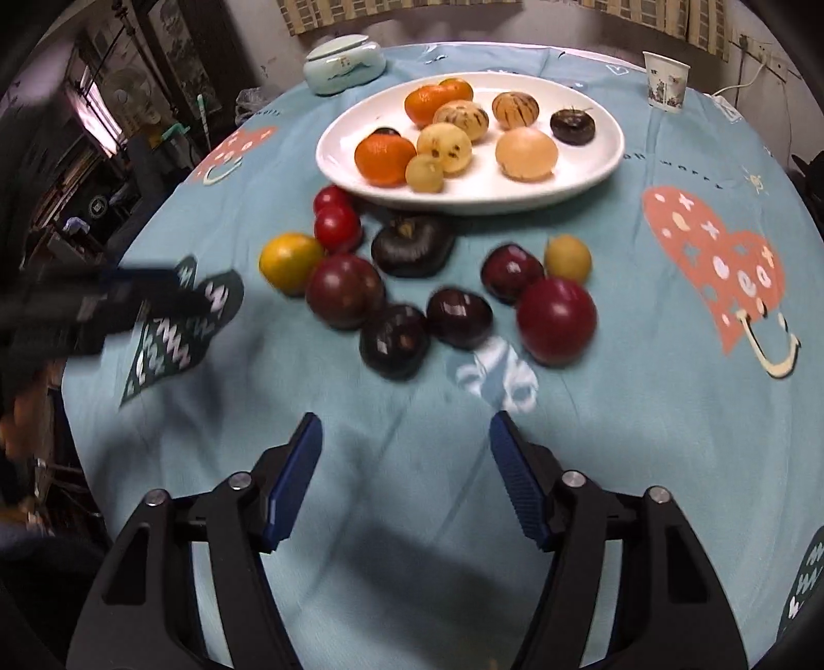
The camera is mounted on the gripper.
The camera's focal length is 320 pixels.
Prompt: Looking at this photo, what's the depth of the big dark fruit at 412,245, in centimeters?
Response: 16.7 cm.

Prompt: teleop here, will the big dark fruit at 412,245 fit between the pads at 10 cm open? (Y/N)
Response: Y.

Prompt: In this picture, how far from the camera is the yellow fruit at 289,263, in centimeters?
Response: 16.9 cm.

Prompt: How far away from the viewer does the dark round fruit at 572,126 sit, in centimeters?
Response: 18.7 cm.

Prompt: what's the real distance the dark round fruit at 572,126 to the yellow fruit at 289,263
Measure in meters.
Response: 0.237 m.

